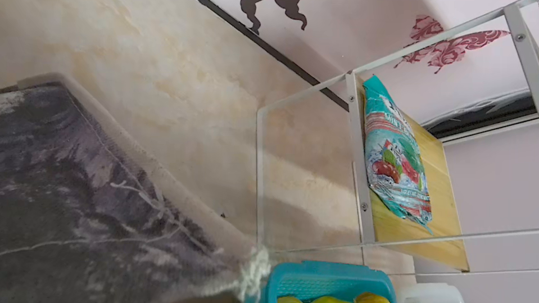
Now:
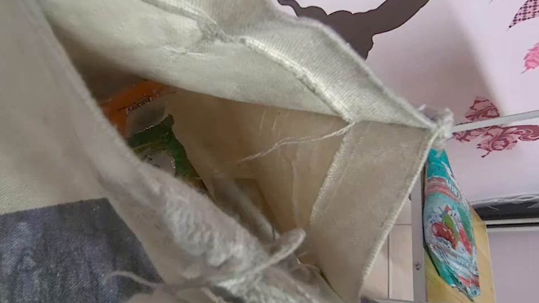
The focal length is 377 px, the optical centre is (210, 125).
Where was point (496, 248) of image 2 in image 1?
[457, 161]
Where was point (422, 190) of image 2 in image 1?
[362, 130]
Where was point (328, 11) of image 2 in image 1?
out of view
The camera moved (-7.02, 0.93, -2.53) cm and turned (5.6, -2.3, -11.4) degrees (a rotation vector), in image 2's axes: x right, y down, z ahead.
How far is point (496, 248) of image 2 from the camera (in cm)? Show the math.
Same point in image 1: (457, 161)
Lens distortion: small, but non-square pixels can throw off triangulation
Depth ≈ 86.9 cm
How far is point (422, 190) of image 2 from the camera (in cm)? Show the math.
Same point in image 1: (362, 130)
Lens distortion: small
Corrected for the turn = (362, 130) rotated by (-5.6, 2.3, 11.4) degrees = (374, 200)
Shift in x = 374 - 422 = -48 px
Pixels from centre = 374 - 210 = 164 px
Depth = (focal length * move right - pixels from centre * move ahead) / shift = (377 * (-7.02) - 164 * (-2.53)) / (-48) = (-2646.54 - (-414.92)) / (-48) = -2231.62 / (-48) = 46.5 cm
